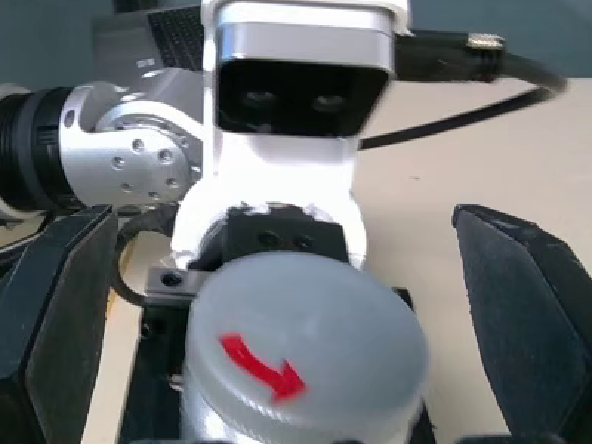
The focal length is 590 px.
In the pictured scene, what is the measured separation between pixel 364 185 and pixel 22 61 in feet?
2.772

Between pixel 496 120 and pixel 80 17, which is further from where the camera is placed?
pixel 80 17

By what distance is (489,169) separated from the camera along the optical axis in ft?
1.785

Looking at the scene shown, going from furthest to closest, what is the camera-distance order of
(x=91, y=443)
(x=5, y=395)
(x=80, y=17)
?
(x=80, y=17)
(x=91, y=443)
(x=5, y=395)

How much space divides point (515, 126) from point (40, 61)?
86.4 centimetres

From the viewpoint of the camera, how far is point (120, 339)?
0.352 meters

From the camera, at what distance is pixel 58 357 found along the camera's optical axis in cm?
8.6

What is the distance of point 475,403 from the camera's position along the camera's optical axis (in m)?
0.339

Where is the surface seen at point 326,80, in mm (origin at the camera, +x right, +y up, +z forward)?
(8, 39, 160)

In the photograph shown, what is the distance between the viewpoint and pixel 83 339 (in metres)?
0.098

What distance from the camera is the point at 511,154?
1.854 feet

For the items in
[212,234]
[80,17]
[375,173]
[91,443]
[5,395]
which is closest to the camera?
[5,395]

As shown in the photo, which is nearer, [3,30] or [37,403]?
[37,403]

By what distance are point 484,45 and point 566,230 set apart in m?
0.328

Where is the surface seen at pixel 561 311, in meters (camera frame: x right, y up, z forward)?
(0.040, -0.013, 0.093)

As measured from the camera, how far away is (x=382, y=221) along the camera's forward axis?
47.5 cm

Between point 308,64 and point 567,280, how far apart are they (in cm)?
8.5

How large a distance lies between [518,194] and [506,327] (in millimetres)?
431

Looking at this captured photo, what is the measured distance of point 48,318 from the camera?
0.083 metres

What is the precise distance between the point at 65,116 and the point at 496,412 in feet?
0.890

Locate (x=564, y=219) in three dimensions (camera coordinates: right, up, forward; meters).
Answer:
(0.211, 0.003, 0.483)

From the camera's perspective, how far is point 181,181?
0.767 ft

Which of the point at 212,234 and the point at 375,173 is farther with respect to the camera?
the point at 375,173
